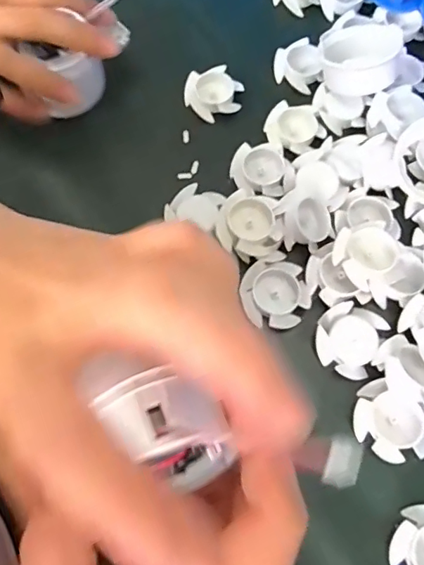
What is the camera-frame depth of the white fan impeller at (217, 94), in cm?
37.0
